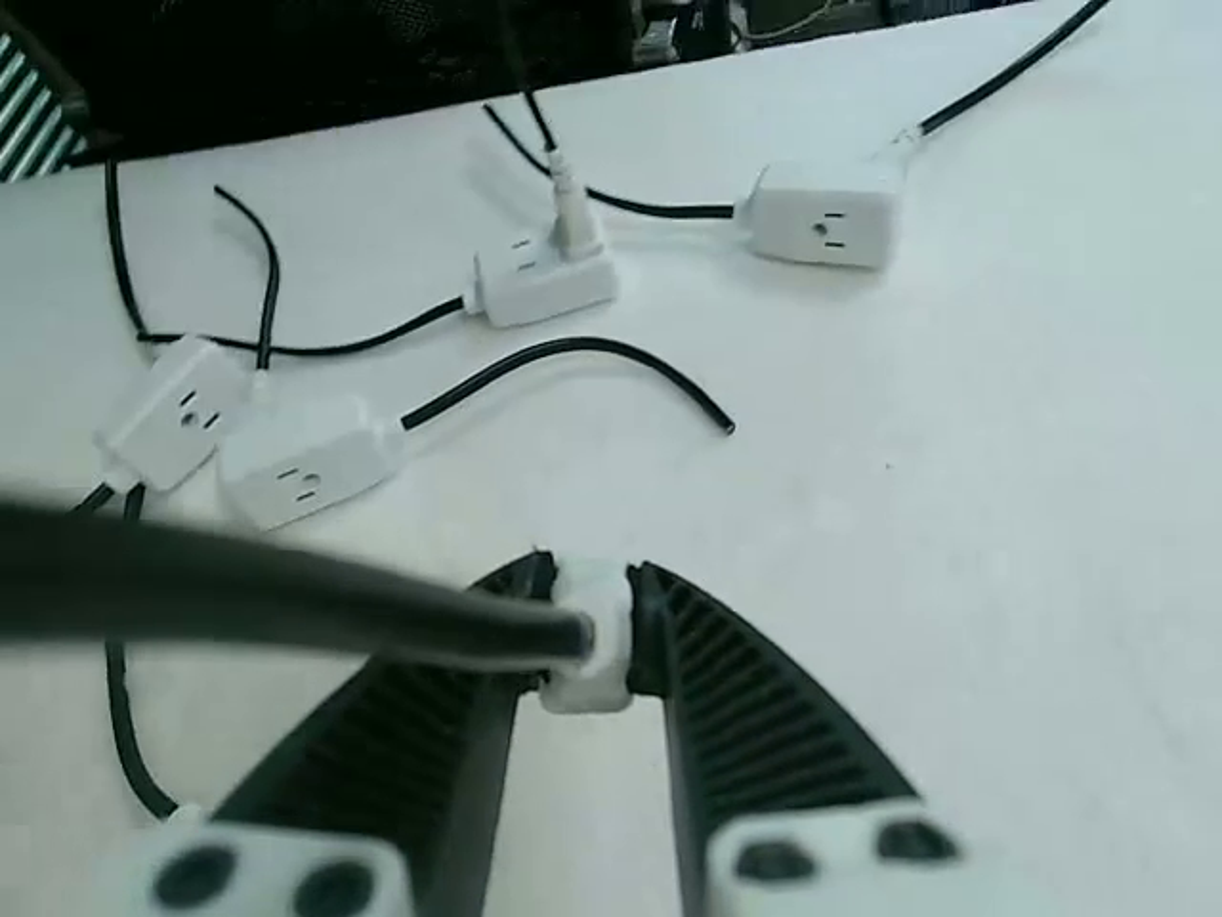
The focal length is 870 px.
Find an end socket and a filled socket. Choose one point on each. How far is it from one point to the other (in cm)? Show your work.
End socket: pixel (821, 214), depth ≈ 26.9 cm
Filled socket: pixel (545, 281), depth ≈ 28.4 cm
Difference in the image plane ≈ 8.8 cm
Depth difference = 28.4 − 26.9 = 1.5 cm
Distance = √(difference in the image plane² + depth difference²) = √(8.8² + 1.5²) = 8.9 cm
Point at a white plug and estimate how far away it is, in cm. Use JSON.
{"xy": [589, 673], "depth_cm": 11.8}
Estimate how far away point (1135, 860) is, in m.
0.18
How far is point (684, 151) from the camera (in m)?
0.33
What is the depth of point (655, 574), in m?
0.13
